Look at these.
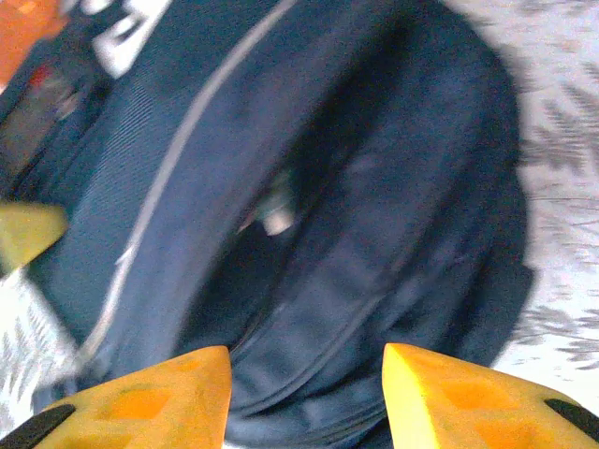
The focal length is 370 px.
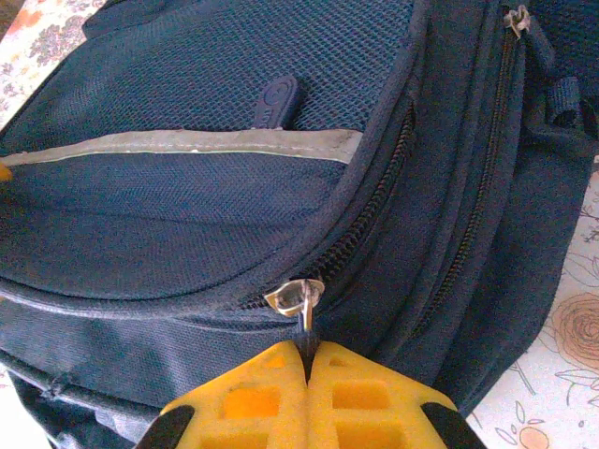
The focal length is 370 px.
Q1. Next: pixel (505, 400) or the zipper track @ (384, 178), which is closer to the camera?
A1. The zipper track @ (384, 178).

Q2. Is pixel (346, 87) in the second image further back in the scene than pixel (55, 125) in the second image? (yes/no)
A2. No.

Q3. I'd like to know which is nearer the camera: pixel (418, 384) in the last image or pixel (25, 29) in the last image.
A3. Pixel (418, 384) in the last image.

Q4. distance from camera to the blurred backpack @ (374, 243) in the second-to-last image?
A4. Around 177mm.

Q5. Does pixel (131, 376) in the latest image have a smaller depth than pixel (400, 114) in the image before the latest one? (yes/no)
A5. Yes.

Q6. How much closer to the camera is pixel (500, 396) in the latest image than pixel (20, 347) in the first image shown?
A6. 165mm.

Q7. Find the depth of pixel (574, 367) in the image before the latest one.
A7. Around 220mm.

